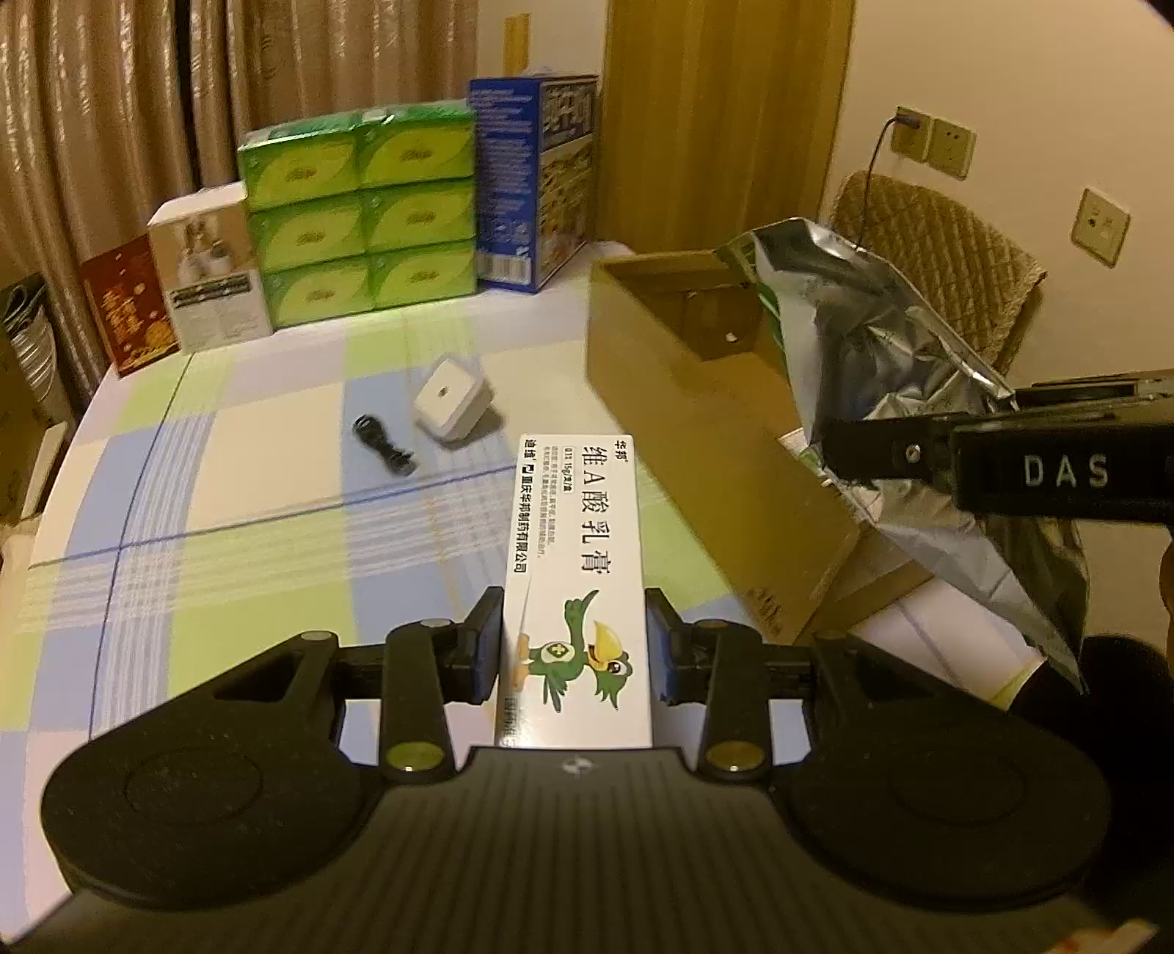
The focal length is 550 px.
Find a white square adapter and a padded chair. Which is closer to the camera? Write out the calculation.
White square adapter: at (450, 397), depth ≈ 44.4 cm
Padded chair: at (947, 279), depth ≈ 67.7 cm
Comparison: 44.4 < 67.7
Answer: white square adapter
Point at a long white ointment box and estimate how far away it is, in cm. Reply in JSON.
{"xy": [580, 558], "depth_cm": 14.8}
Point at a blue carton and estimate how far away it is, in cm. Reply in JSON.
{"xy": [536, 177], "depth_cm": 56.8}
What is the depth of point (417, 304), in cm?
64.4
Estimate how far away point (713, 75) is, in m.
0.687
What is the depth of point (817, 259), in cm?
14.1
